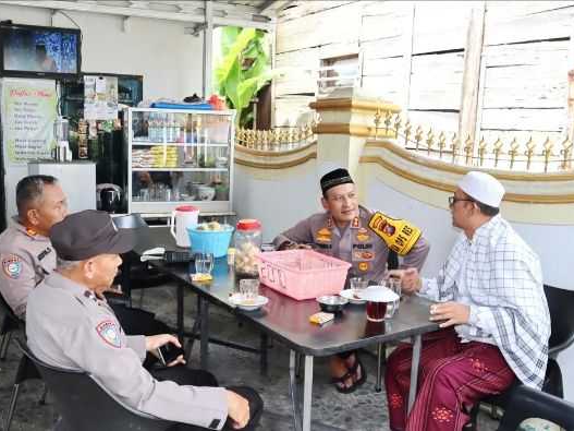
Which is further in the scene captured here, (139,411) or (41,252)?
(41,252)

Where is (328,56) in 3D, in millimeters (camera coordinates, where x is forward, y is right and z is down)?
(7097, 523, -2011)

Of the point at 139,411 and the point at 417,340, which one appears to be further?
the point at 417,340

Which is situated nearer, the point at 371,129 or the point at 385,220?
the point at 385,220

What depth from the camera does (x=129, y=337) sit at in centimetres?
230

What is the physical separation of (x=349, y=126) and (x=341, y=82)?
124 inches

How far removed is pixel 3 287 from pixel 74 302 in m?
1.24

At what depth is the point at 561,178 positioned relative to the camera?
9.54 ft

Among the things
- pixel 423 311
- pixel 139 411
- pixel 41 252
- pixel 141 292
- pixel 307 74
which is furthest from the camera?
pixel 307 74

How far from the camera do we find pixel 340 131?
4.15 metres

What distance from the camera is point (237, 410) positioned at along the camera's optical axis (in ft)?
6.13

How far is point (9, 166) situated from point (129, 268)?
2990 millimetres

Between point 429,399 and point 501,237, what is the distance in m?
0.77

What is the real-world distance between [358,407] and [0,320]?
3.13 meters

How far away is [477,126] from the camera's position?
5.33 metres

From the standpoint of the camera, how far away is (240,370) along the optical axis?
12.5 feet

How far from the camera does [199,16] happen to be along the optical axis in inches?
253

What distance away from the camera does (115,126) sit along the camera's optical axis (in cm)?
651

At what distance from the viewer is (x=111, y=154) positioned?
656cm

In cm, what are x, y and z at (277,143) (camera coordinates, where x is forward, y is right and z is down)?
(567, -10, -73)

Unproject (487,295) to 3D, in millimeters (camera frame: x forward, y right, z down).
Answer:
(2496, 888, 352)

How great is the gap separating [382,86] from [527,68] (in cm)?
176

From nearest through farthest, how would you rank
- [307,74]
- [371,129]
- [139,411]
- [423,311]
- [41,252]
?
1. [139,411]
2. [423,311]
3. [41,252]
4. [371,129]
5. [307,74]
